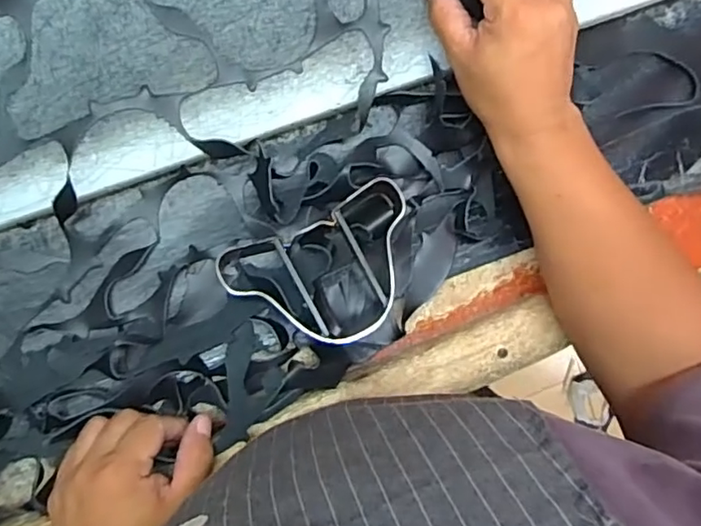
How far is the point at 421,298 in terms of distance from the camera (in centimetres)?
44.2

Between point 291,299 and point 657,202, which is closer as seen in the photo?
point 291,299

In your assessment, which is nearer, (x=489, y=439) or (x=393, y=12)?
(x=489, y=439)

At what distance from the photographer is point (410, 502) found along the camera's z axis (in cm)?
24.2

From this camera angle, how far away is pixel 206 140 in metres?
0.40

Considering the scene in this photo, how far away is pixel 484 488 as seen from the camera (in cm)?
23.9

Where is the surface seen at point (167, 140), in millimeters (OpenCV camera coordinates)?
(-124, -83, 395)

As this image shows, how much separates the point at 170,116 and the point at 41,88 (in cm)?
8.4

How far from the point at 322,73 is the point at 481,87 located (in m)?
0.11

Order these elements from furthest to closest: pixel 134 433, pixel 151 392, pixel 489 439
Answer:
pixel 151 392 > pixel 134 433 > pixel 489 439

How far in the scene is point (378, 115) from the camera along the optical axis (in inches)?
17.94

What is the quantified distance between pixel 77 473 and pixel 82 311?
0.388ft

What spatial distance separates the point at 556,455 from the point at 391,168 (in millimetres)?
262

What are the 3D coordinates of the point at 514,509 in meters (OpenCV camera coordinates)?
(0.063, 0.094, 0.230)

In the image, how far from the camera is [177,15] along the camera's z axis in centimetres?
39.1

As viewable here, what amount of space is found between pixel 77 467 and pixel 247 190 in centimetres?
21.8

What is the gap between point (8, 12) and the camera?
1.208 ft

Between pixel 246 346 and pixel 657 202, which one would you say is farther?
pixel 657 202

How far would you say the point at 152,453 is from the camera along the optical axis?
1.206 feet

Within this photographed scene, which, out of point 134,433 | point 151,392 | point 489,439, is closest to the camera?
point 489,439

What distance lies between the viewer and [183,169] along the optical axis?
424 mm

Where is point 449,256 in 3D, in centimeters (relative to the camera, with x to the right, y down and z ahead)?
(7.4, -0.5, 45.1)

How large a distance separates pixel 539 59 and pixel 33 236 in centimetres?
36.4
